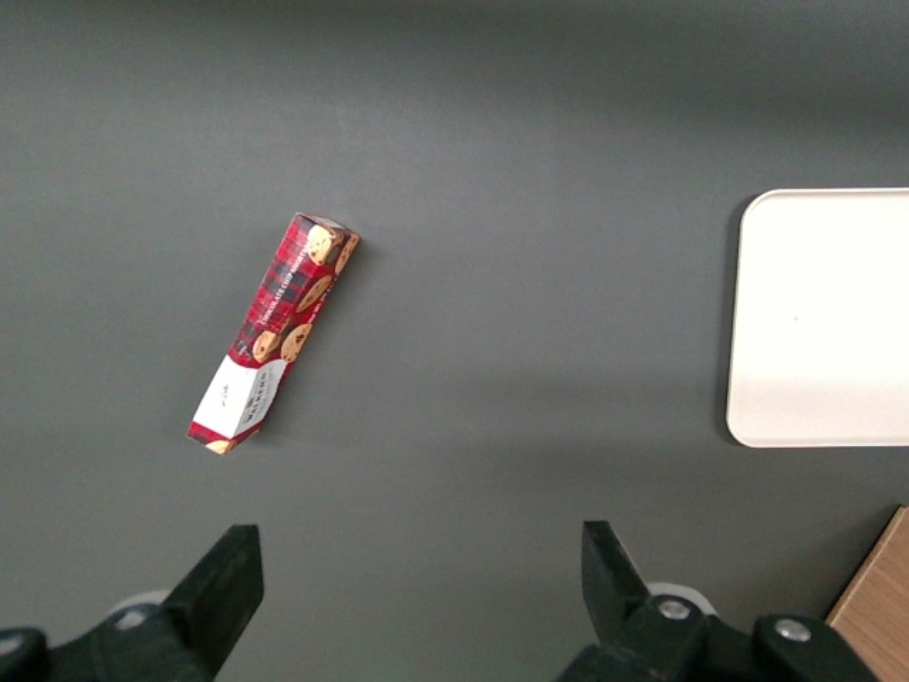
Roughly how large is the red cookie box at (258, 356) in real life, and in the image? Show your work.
True size: about 22.4 cm
Endpoints: (210, 448), (331, 220)
Size in the image = sqrt((331 - 210)^2 + (448 - 220)^2) = 258 px
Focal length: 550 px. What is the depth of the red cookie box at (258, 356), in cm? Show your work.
Distance = focal length * true size / size in the image = 550 * 22.4 / 258 = 47.8 cm
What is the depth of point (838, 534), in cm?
58.6
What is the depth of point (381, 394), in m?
0.549
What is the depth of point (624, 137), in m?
0.508
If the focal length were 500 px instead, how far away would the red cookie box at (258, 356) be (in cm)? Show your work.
Distance = focal length * true size / size in the image = 500 * 22.4 / 258 = 43.4 cm
